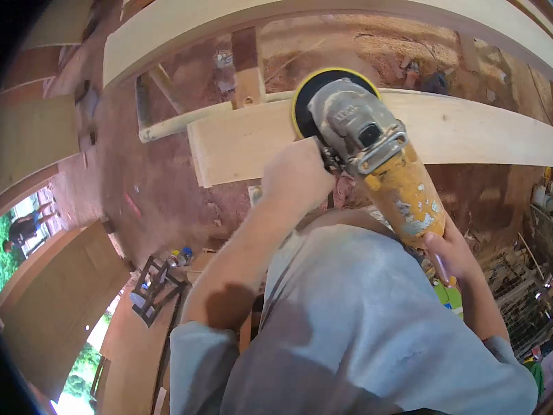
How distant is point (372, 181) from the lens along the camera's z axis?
10.38 inches

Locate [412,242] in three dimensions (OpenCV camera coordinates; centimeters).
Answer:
(21.8, 5.7, 29.0)

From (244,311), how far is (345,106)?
312 millimetres

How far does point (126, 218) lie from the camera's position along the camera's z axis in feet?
5.30

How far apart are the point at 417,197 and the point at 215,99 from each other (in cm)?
117.4

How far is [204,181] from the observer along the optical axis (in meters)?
0.47

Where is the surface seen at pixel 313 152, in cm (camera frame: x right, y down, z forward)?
(4.8, -7.3, 26.9)

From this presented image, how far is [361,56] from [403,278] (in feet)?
3.82

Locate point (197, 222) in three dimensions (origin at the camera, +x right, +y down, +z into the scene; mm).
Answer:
(-605, 111, 1532)

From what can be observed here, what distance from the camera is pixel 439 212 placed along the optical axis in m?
0.27

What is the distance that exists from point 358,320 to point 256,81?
448 mm

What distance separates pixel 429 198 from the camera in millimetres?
257

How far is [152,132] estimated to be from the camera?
0.52 m

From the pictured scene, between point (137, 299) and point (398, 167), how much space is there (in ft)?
5.88

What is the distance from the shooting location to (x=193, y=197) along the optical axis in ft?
4.78

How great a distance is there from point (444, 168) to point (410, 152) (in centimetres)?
132.2

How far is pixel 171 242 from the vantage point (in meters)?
1.68

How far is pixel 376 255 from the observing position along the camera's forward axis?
0.907 feet
